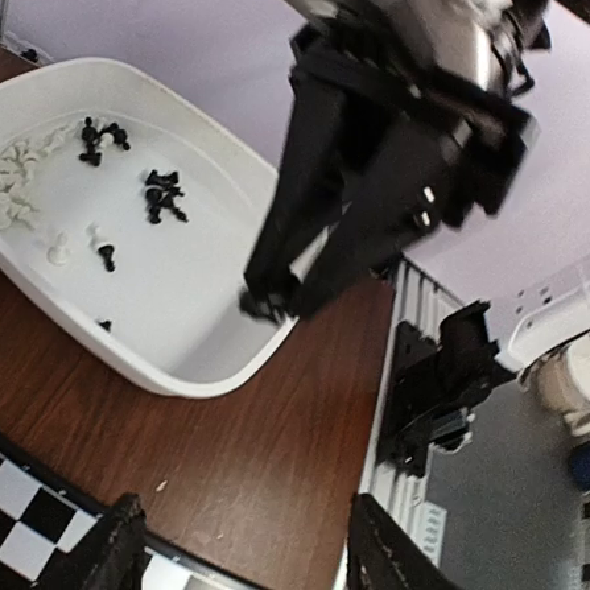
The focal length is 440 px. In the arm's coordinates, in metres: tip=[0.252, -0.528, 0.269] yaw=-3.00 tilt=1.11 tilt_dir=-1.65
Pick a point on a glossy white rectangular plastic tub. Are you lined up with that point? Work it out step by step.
Glossy white rectangular plastic tub: at (180, 339)
Spot straight below the gripper: (104, 545)
Offset right in the picture ≈ 0.044 m
Offset up in the picture ≈ 0.188 m
Picture right, in the arm's axes = (cos(yaw), sin(yaw)) = (cos(-3.00), sin(-3.00)) = (-0.990, -0.141)
Picture up, in the arm's axes = (-sin(yaw), cos(yaw)) = (0.141, -0.990)
Move = offset right * picture right + offset up * picture up = 0.044 * (-0.990, -0.141) + 0.188 * (0.141, -0.990) = (-0.017, -0.192) m
Target = tip + move = (0.252, -0.528) + (-0.017, -0.192) = (0.235, -0.720) m
Length of the move = sqrt((-0.017)^2 + (-0.192)^2) = 0.193 m
Lined up (within 0.02 m)? 0.193 >= 0.02, so no
